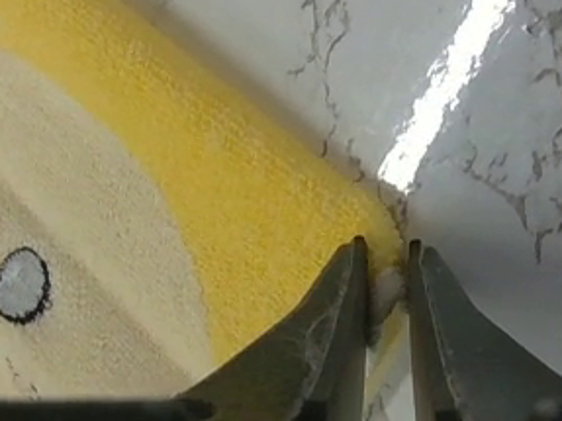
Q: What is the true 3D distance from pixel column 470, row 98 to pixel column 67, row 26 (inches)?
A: about 4 inches
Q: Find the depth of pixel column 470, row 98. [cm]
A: about 14 centimeters
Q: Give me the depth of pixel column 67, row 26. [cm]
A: about 18 centimeters
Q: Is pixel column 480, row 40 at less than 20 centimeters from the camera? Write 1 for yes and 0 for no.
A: 1
